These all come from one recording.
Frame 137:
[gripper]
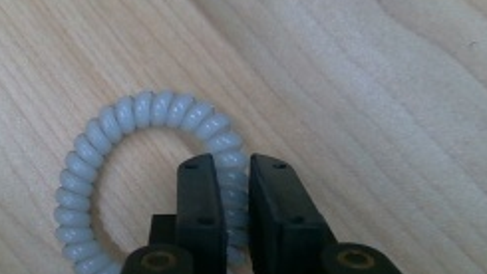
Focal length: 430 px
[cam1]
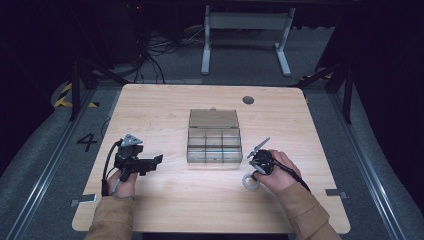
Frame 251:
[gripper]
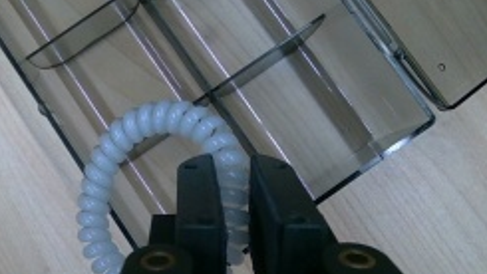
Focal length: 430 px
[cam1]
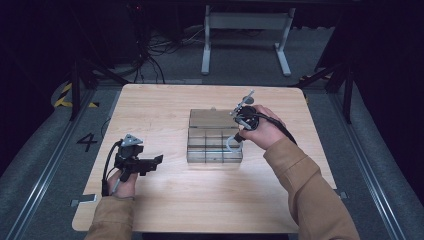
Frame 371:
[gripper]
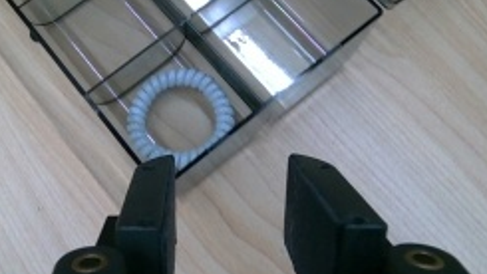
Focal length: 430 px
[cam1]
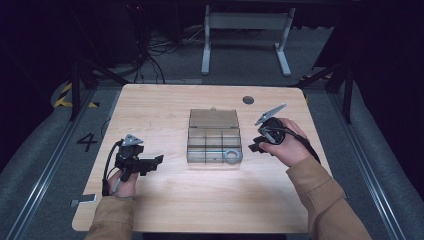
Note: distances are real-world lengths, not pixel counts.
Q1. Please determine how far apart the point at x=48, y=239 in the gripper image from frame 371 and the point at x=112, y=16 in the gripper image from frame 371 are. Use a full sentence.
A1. A string stretched from the point at x=48, y=239 in the gripper image from frame 371 to the point at x=112, y=16 in the gripper image from frame 371 would measure 12.2 cm.

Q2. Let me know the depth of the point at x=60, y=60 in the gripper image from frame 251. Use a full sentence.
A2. The distance between the lens and the point at x=60, y=60 in the gripper image from frame 251 is 20.0 cm.

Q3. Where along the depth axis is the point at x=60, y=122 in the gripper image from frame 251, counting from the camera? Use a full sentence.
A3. The z-distance from the camera to the point at x=60, y=122 in the gripper image from frame 251 is 20.4 cm.

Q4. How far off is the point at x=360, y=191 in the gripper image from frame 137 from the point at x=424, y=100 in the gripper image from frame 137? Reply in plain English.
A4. Straight-line distance, the point at x=424, y=100 in the gripper image from frame 137 to the point at x=360, y=191 in the gripper image from frame 137: 2.9 cm.

